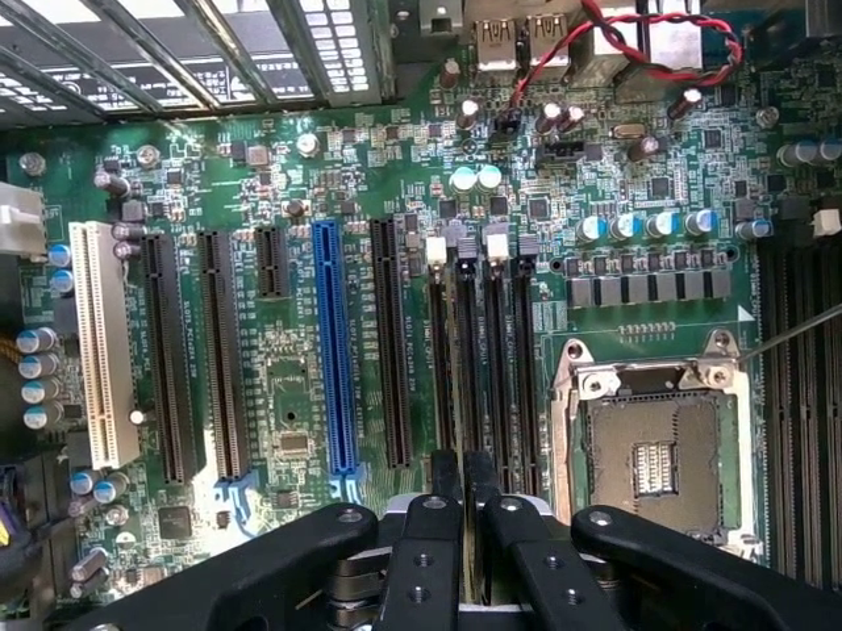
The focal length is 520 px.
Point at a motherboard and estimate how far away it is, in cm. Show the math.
Location: (329, 296)
Edges: (57, 338), (759, 296)
Span in pixels = √((759 − 57)² + (338 − 296)²) = 703 px
Real span ≈ 26.6 cm
Distance = focal length × real span ÷ span in pixels = 520 × 26.6 ÷ 703 = 19.7 cm
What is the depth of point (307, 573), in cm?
9.1
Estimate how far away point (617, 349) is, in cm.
19.6
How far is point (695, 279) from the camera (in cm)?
19.0
